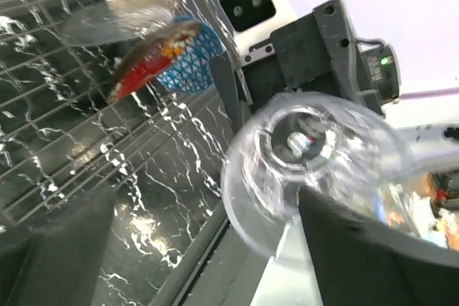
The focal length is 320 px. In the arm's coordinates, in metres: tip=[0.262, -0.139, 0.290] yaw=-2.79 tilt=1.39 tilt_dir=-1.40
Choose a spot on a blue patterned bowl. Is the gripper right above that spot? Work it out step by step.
Blue patterned bowl: pixel (189, 75)
Going straight down, the gripper lands at: (19, 250)
Error right in the image ~ 0.171 m
Error up in the image ~ 0.290 m
Image right, in the arm's axes = (cos(yaw), sin(yaw)) = (cos(-2.79), sin(-2.79)) = (-0.939, -0.344)
Image up, in the arm's axes = (-sin(yaw), cos(yaw)) = (0.344, -0.939)
Move = error right * image right + error up * image up = 0.171 * (-0.939, -0.344) + 0.290 * (0.344, -0.939) = (-0.061, -0.331) m
Goal = tip + move = (0.262, -0.139) + (-0.061, -0.331) = (0.201, -0.470) m
Distance to move = sqrt((-0.061)**2 + (-0.331)**2) = 0.337 m
Lined up (within 0.02 m)? 0.337 >= 0.02, so no
